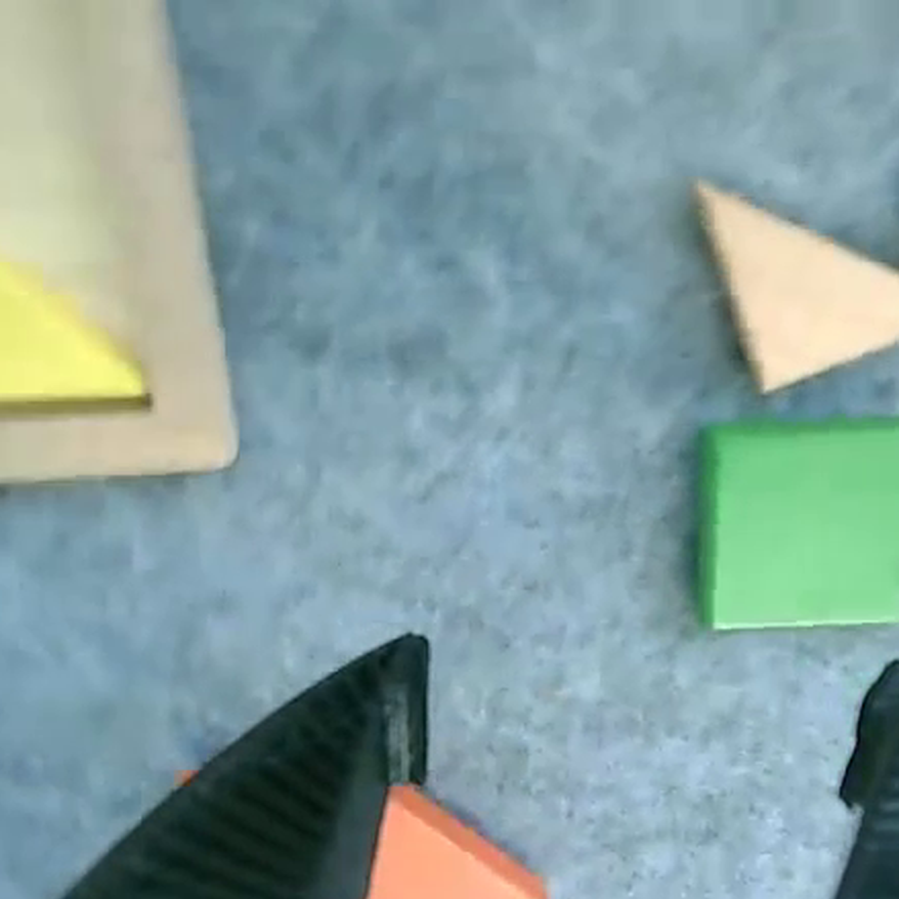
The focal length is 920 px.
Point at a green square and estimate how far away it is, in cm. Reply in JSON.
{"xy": [811, 519], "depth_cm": 15.1}
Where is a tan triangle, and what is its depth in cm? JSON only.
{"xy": [811, 306], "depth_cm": 14.0}
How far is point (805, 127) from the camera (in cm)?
14.0
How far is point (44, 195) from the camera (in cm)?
14.1
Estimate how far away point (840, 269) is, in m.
0.138
